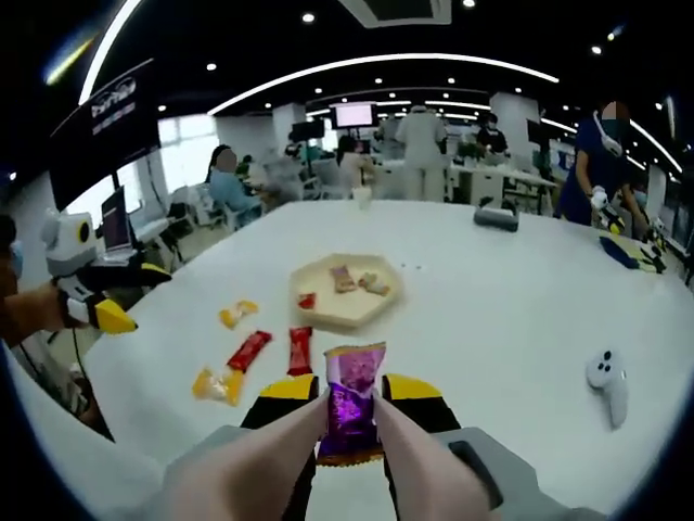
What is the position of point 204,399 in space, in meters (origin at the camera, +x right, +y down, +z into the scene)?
(-0.206, 0.184, 0.236)

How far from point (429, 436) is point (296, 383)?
0.202ft

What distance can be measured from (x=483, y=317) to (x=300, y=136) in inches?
161.01

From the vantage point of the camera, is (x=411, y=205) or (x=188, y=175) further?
(x=188, y=175)

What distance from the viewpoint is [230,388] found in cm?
24.6

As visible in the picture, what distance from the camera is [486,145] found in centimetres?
286.6

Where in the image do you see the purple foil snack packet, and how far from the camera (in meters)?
(350,405), 0.092 meters

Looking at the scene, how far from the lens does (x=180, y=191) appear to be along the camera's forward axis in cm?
204.2

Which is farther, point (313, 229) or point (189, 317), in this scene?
point (313, 229)

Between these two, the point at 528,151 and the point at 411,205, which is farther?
the point at 528,151

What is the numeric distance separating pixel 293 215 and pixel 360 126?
7.499ft

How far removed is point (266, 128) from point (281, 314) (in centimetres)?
674.8

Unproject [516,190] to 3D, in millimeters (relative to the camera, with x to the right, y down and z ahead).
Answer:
(2608, -1234, 2776)

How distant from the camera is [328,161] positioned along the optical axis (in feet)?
7.28

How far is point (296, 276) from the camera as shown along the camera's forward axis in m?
0.45

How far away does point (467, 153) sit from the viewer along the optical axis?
246.9cm

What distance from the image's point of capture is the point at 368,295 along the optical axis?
0.42 meters

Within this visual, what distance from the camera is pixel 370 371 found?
0.12m
